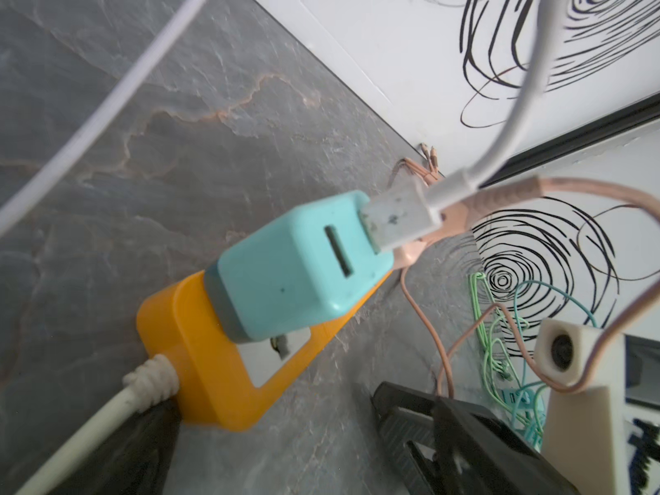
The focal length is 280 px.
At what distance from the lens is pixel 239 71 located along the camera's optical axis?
0.569ft

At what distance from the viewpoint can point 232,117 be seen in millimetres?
157

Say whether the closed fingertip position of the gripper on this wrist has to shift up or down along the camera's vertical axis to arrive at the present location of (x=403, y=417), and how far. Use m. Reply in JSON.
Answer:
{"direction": "down", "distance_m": 0.039}

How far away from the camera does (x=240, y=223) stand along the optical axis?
141 millimetres

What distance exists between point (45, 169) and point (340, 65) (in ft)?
1.053

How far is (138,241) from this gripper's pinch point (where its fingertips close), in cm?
8.5

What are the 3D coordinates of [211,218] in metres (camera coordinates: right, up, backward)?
(-0.057, 0.013, -0.128)

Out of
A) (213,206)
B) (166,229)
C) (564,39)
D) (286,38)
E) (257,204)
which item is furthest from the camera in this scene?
(564,39)

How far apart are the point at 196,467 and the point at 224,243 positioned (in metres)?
0.084

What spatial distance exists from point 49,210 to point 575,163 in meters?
0.771

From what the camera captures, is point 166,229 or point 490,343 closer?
point 166,229

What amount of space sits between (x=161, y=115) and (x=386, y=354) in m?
0.204

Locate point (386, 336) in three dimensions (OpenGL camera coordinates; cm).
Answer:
(4.4, -6.6, -22.4)

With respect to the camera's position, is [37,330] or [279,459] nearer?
[37,330]

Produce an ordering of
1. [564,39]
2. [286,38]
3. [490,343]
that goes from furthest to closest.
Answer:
[490,343]
[564,39]
[286,38]

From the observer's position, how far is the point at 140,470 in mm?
71

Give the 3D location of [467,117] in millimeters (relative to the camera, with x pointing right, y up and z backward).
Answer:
(220, 197, -474)

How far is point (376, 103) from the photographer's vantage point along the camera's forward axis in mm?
397

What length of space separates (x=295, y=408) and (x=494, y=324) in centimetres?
50.2

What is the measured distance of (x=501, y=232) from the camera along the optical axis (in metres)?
0.645

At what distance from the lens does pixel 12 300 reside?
70 mm

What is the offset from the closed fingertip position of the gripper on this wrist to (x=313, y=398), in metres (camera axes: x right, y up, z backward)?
(0.000, -0.023, -0.054)

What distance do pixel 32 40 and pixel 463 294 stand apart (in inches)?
18.55

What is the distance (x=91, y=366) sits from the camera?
0.261 ft

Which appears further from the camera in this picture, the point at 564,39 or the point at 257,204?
the point at 564,39

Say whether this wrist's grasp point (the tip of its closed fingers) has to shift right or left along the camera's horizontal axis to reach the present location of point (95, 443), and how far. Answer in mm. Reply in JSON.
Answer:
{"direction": "left", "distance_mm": 49}

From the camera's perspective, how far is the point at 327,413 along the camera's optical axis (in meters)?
0.152
